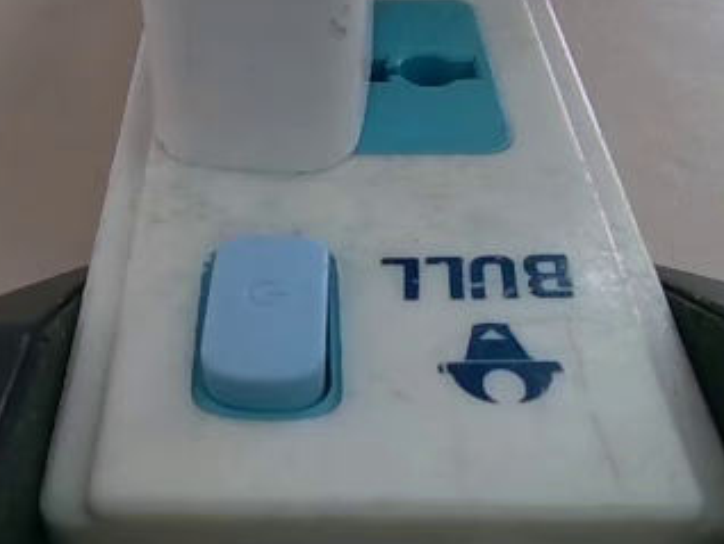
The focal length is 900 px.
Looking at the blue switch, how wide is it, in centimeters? 1.2
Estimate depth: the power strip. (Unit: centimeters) 8.1
